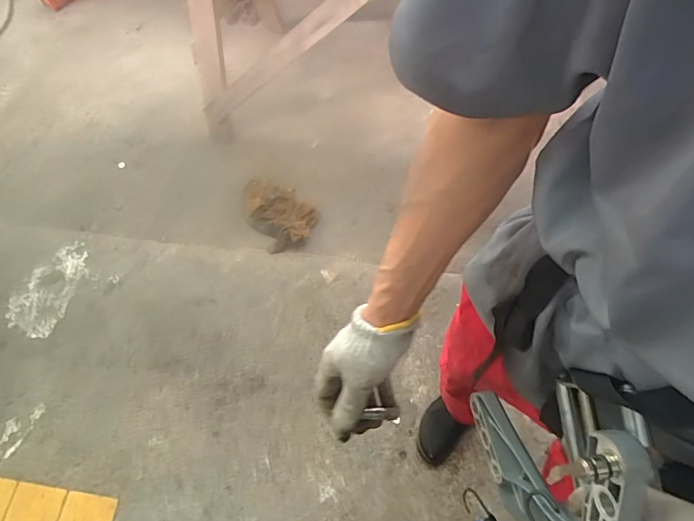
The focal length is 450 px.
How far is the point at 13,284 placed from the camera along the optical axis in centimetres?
153.0

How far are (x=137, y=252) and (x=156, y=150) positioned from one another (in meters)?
0.484

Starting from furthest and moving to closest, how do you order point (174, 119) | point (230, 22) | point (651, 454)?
point (230, 22)
point (174, 119)
point (651, 454)

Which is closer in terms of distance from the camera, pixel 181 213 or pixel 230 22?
pixel 181 213

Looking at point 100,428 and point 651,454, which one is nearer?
point 651,454

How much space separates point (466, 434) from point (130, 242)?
129.4 centimetres

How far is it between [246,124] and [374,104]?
543mm

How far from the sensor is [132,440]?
4.164ft

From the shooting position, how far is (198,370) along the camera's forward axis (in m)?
1.348

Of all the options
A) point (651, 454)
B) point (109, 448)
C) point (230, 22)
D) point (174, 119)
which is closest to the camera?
point (651, 454)

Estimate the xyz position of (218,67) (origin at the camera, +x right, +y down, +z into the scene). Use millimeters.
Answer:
(-450, -672, 1556)

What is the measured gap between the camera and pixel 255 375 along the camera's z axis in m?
1.337

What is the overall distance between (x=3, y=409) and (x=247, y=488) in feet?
2.595

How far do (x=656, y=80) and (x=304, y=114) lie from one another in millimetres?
1715

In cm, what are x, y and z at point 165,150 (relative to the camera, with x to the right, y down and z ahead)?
(-73.4, -44.4, 180.3)

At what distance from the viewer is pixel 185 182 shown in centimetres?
172.6

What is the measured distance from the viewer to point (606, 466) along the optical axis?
0.301 metres

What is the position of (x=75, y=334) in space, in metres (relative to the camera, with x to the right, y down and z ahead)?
(-0.868, 0.234, 1.414)

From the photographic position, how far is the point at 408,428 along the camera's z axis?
1244 millimetres

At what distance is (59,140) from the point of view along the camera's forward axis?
6.209 ft

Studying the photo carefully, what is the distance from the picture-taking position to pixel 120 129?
1.907 m

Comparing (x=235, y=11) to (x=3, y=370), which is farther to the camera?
(x=235, y=11)

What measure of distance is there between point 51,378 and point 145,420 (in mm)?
348
